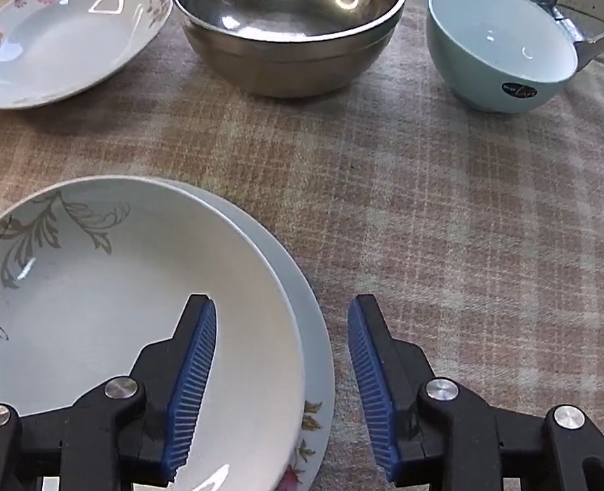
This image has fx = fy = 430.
the pale blue bowl at (500, 48) depth from viewpoint = 27 centimeters
farther one between the point at (213, 487) and the checked cloth at (524, 234) = the checked cloth at (524, 234)
the point at (110, 433) distance from lens = 7 centimeters
camera-to-floral-rimmed plate at (314, 360) distance = 19 centimeters
distance camera to the large steel bowl at (289, 27) = 27 centimeters
larger camera distance the point at (392, 470) or the point at (19, 253) = the point at (19, 253)
the point at (260, 118) depth estimate = 26 centimeters
